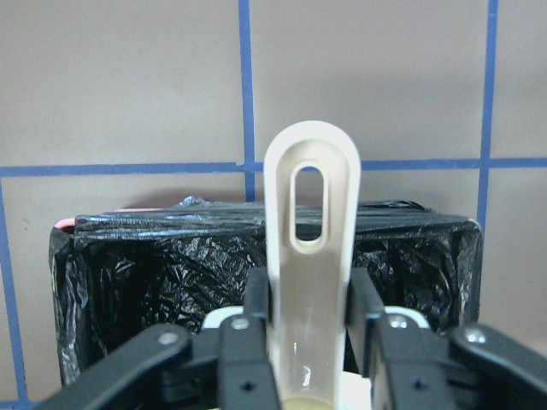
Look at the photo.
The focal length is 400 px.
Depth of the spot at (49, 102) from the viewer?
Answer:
14.4 in.
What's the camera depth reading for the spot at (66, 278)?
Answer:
11.3 in.
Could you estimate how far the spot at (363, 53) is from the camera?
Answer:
14.9 in.
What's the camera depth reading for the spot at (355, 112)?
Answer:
15.1 in.
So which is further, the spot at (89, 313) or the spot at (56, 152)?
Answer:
The spot at (56, 152).
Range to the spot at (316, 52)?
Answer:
14.8 in.
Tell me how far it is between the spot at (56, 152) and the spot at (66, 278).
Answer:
5.7 in.
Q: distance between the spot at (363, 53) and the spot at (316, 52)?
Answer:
1.8 in.
